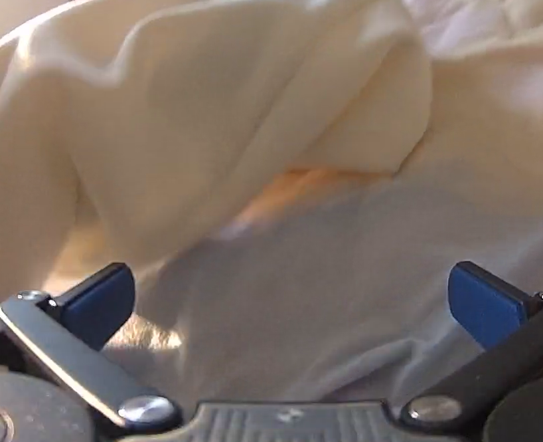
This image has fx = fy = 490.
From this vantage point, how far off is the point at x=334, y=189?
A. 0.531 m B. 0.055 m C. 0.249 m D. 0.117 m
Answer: C
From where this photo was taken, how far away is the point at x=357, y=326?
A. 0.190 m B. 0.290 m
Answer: A
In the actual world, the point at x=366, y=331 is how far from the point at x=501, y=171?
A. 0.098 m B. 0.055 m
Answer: A
